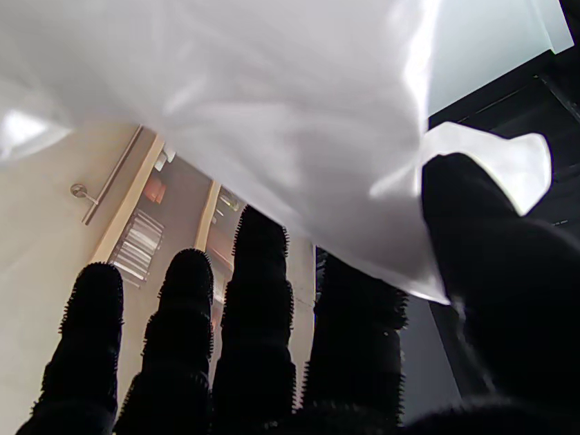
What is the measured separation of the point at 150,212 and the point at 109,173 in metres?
0.119

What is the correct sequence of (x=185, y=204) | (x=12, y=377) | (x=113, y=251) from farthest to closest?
1. (x=185, y=204)
2. (x=113, y=251)
3. (x=12, y=377)

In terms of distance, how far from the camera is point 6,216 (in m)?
0.585

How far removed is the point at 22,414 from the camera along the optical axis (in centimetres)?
51.6

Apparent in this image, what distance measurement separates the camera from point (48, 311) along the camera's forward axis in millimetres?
585

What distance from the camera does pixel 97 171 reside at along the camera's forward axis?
74.2 centimetres

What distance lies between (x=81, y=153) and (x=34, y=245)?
22.0 cm

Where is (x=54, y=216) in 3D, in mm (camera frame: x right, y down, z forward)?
(-428, -3, 644)

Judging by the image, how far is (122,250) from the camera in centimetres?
72.4

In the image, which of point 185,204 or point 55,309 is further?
point 185,204

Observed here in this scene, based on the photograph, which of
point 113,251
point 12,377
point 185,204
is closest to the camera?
point 12,377

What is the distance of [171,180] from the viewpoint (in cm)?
88.7

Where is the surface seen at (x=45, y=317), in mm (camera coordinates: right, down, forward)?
(-401, 165, 577)

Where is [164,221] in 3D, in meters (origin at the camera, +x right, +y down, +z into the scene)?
(-0.285, 0.009, 0.830)

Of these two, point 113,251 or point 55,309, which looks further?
point 113,251

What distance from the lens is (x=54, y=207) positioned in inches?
25.60

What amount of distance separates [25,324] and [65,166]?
304 mm

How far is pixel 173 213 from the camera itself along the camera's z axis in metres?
0.860

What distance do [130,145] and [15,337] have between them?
18.10 inches

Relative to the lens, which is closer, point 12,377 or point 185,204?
point 12,377

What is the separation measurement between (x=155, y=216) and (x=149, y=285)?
0.157 meters

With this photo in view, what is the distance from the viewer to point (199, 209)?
930 millimetres

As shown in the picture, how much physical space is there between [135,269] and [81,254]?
0.359ft
